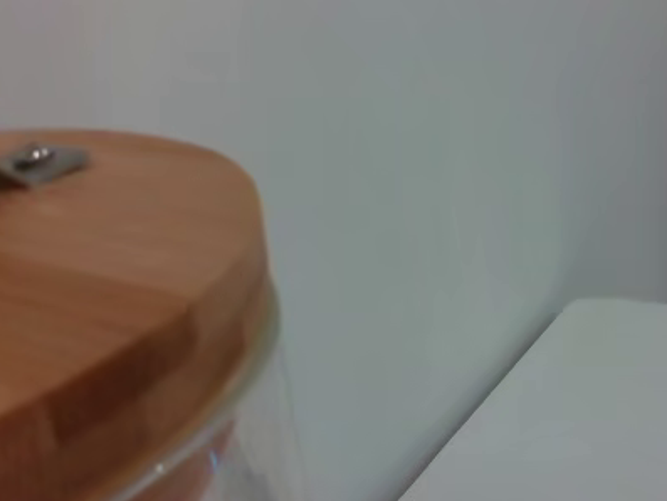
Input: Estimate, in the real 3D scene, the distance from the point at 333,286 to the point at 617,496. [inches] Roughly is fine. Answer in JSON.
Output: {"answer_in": 8}
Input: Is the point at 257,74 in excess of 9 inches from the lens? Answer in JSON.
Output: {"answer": true}
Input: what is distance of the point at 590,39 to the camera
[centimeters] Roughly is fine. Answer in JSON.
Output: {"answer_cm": 77}
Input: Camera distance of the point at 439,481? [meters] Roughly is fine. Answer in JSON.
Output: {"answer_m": 0.63}
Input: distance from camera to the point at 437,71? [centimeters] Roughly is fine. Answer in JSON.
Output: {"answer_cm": 60}
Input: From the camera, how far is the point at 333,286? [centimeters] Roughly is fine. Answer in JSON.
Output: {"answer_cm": 55}
